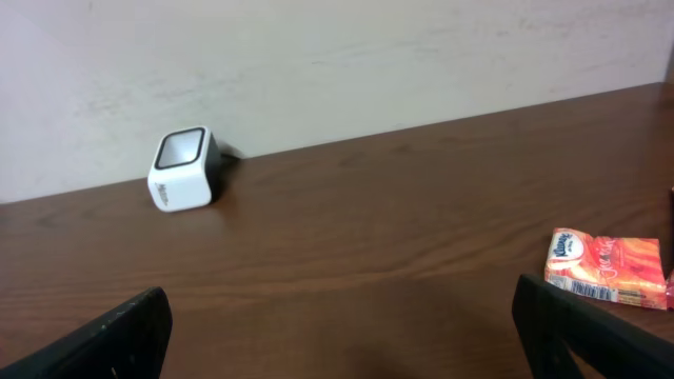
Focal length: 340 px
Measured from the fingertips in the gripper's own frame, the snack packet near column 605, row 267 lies 20.4 centimeters right, 9.0 centimeters down and 13.7 centimeters forward.
